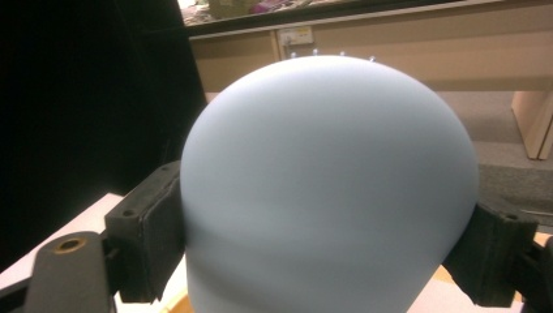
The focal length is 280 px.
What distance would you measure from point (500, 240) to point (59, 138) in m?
1.356

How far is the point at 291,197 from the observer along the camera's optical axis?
0.067 metres

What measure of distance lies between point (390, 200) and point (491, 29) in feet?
5.020

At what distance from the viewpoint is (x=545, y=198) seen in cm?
124.4

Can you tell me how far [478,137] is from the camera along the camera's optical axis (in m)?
1.517

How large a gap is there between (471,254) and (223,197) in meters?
0.066

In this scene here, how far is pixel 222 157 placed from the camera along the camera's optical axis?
7.0 cm

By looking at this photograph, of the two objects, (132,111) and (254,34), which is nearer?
(132,111)

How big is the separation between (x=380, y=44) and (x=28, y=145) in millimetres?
1531

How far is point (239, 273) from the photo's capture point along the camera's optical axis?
7.5 cm

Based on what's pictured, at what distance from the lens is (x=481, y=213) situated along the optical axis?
2.75 inches

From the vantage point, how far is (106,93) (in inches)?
46.78

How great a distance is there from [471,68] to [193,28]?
4.083 feet

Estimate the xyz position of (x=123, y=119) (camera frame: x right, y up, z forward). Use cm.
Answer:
(-68.2, 16.6, 126.1)

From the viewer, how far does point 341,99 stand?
0.211 feet

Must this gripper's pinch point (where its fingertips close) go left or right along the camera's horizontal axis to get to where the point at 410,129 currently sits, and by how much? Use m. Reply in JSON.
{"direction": "right", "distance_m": 0.022}

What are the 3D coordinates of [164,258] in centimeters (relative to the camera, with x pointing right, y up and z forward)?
(-2.9, -2.7, 7.4)

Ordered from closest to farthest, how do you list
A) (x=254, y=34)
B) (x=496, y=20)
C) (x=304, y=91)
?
1. (x=304, y=91)
2. (x=496, y=20)
3. (x=254, y=34)

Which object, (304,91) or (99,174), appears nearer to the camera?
(304,91)

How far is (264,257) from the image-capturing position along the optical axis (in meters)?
0.071

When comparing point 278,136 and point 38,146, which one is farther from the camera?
point 38,146

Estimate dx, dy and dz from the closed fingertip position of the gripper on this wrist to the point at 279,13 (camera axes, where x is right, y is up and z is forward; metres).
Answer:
(0.005, 0.539, 0.940)

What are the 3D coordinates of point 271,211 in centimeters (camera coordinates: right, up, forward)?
(-0.1, -1.3, 6.8)

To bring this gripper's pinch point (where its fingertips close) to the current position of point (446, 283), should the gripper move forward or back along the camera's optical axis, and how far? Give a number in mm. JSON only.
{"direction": "forward", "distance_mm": 121}

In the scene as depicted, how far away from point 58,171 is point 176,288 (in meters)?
1.113

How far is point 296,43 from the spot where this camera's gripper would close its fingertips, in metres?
1.487

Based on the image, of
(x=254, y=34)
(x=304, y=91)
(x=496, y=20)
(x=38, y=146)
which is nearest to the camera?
(x=304, y=91)
